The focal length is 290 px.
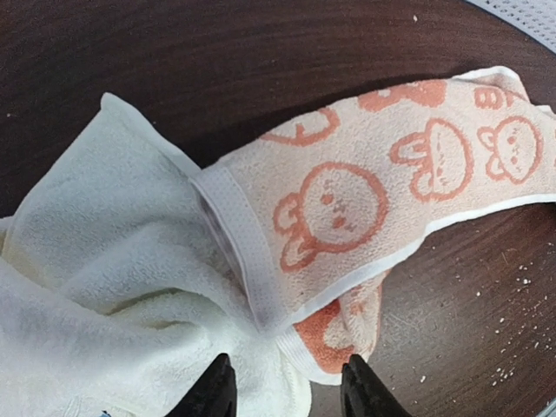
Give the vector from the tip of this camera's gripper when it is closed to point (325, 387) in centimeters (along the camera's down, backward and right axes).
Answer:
(5.1, -6.5, 2.3)

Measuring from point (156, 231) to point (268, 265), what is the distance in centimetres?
6.0

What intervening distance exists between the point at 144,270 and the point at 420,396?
0.197 metres

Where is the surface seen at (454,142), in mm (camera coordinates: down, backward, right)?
(-46, -153, 103)

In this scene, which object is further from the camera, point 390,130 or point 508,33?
point 508,33

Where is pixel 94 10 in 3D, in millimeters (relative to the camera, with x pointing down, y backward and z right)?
(-148, -143, -137)

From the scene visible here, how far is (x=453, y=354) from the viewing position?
171 millimetres

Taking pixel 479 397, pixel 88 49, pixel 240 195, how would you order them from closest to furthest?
pixel 240 195 → pixel 88 49 → pixel 479 397

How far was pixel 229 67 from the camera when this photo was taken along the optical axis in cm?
15.5

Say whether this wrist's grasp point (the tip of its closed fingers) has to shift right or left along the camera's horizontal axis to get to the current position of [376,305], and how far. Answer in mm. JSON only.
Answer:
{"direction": "right", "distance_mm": 44}

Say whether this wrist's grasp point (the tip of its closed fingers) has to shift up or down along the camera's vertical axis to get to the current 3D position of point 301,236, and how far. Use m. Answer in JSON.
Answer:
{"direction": "up", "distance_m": 0.044}

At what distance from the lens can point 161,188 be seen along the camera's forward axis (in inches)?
5.39

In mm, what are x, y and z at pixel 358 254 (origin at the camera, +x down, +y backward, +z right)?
(17, -129, 33)

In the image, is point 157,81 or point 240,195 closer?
point 240,195

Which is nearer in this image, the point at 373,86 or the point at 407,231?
the point at 407,231

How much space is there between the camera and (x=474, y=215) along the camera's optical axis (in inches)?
6.31

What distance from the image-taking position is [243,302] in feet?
0.434

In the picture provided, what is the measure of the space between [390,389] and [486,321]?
9.1cm

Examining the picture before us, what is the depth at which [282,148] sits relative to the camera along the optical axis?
134 millimetres

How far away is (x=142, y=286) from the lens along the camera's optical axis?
4.97 inches

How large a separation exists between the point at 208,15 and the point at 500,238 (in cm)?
25.8

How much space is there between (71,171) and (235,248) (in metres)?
0.106

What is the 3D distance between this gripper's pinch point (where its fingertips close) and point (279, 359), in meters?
0.051

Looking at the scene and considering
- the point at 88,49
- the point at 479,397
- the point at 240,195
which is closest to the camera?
the point at 240,195

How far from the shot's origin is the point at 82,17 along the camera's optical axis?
0.464 ft

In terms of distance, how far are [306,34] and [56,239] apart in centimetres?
19.2

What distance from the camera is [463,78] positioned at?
164mm
